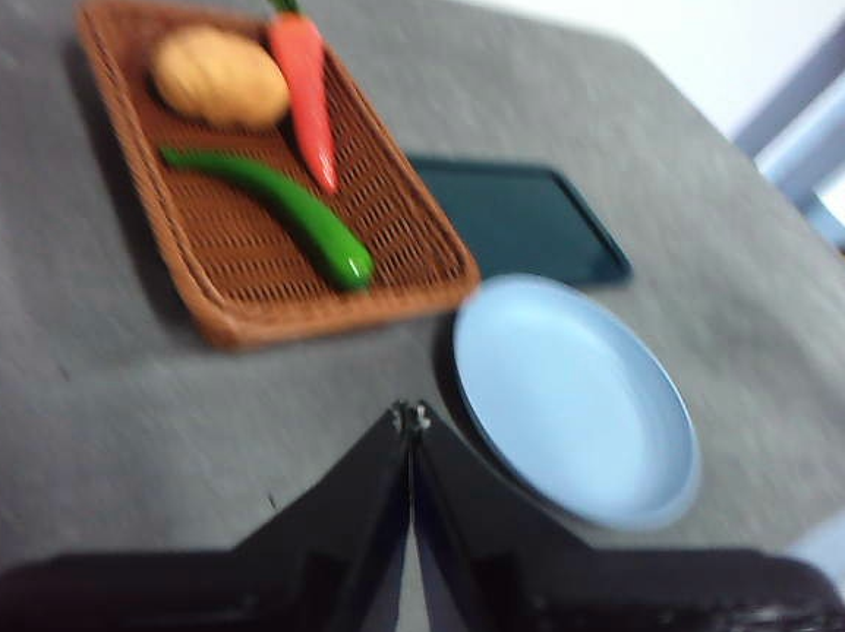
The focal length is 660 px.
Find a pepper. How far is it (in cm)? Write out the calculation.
Location: (314, 221)
Edges: (203, 151), (372, 276)
Size in pixels = sqrt((372 - 203)^2 + (276 - 151)^2) = 210 px
Real size: about 14.0 cm
Depth = focal length * real size / size in pixels = 660 * 14.0 / 210 = 44.0 cm
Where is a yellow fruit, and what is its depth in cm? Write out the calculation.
Location: (220, 76)
Edges: (208, 123), (232, 31)
Size in pixels = sqrt((232 - 208)^2 + (123 - 31)^2) = 95 px
Real size: about 6.8 cm
Depth = focal length * real size / size in pixels = 660 * 6.8 / 95 = 47.2 cm
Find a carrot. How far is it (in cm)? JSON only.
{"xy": [305, 76], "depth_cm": 49.3}
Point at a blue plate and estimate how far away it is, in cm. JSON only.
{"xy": [576, 405], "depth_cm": 48.6}
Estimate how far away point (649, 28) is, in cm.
113.4
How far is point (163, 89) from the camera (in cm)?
44.9
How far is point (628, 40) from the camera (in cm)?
113.8
